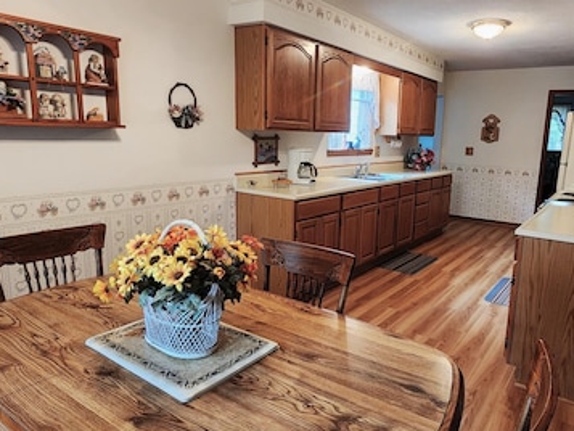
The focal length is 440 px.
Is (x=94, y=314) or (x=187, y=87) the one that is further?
(x=187, y=87)

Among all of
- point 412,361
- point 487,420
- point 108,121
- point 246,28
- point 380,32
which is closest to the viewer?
point 412,361

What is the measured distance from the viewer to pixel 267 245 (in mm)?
1743

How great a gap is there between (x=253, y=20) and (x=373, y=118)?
2239 millimetres

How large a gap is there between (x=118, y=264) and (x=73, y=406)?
320mm

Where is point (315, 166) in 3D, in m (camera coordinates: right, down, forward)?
(0.30, -0.47, 4.16)

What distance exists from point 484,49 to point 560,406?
3.92 meters

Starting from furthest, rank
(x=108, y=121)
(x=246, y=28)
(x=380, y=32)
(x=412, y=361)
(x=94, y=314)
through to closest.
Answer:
(x=380, y=32) → (x=246, y=28) → (x=108, y=121) → (x=94, y=314) → (x=412, y=361)

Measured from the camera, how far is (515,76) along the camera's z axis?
5622mm

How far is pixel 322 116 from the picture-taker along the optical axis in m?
3.70

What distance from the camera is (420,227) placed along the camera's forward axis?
4843mm

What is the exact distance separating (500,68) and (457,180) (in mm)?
1697

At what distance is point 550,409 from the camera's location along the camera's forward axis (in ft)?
2.20

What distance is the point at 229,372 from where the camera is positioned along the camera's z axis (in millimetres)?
1075

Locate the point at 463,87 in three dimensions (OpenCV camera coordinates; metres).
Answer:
(2.60, -1.87, 6.10)

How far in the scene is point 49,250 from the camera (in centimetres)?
183

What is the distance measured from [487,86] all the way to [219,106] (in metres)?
4.40

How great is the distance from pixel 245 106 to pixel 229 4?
71 cm

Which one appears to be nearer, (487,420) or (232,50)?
(487,420)

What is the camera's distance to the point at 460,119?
6.19 m

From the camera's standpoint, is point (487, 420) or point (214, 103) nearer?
point (487, 420)

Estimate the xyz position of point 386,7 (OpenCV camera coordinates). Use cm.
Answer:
(82, -168, 344)

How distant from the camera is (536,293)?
2.09 metres
